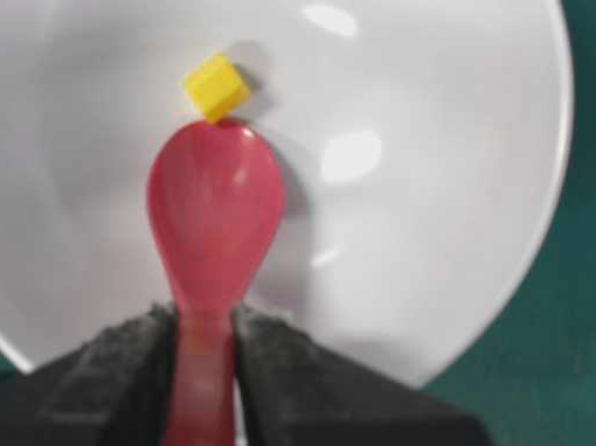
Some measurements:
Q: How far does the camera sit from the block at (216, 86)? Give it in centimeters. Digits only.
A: 21.3
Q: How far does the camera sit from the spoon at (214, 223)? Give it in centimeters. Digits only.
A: 19.6
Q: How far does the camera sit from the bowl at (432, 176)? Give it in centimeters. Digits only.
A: 20.5
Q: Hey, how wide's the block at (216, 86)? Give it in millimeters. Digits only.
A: 14
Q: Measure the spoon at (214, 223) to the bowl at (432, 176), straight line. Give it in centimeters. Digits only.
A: 6.1
